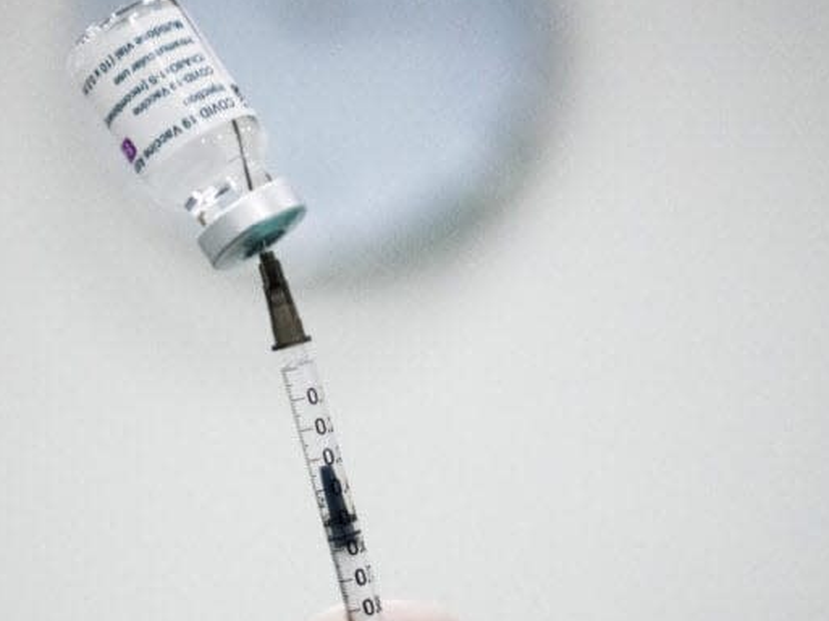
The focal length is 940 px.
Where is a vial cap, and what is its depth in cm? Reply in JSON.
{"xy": [252, 223], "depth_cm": 16.7}
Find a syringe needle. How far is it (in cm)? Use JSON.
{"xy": [280, 303], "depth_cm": 18.1}
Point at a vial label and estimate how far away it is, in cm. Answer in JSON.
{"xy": [155, 81], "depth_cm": 16.6}
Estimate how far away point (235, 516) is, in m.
0.227
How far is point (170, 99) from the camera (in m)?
0.166
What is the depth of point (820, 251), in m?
0.231
